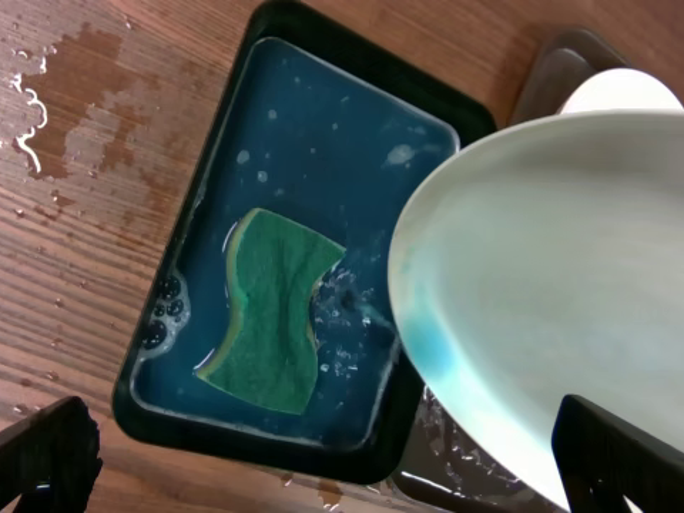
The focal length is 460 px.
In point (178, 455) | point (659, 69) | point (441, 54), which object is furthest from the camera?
point (659, 69)

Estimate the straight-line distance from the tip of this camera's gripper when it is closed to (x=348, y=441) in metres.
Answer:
0.251

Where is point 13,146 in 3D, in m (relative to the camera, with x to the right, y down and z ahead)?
(-0.187, -0.063, 0.254)

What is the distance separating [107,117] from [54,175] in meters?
0.046

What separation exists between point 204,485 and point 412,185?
0.251 meters

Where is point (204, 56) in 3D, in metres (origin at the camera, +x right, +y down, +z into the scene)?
(-0.088, -0.128, 0.293)

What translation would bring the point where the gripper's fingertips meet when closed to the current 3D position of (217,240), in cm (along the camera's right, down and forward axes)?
(-7.5, -4.4, 19.9)

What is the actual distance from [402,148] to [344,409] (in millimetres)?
191

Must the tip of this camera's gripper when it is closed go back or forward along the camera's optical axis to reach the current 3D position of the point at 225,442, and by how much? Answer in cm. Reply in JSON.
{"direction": "forward", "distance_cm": 19.4}

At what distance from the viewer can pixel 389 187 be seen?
13.24 inches

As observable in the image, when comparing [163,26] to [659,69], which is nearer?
[163,26]

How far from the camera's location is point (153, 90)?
281 mm

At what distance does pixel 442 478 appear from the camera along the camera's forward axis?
14.22 inches

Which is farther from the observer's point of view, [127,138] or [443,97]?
[443,97]

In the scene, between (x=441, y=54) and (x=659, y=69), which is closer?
(x=441, y=54)

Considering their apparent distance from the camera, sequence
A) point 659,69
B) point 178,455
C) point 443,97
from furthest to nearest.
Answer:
point 659,69 → point 443,97 → point 178,455

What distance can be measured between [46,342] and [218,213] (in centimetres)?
12.6

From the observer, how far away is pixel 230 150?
0.296m

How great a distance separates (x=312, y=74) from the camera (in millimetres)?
312

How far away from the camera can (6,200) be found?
253 millimetres

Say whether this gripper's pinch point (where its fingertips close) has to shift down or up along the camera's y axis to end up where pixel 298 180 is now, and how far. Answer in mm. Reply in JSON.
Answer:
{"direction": "up", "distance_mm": 85}

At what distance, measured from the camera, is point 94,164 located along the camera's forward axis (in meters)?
0.270

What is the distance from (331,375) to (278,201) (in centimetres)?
12.5

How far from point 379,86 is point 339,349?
18.7 centimetres

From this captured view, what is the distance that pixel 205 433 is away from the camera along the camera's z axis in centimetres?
28.7

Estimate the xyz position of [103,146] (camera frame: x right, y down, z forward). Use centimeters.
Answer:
(-14.3, -6.6, 27.2)

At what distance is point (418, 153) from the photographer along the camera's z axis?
0.343 metres
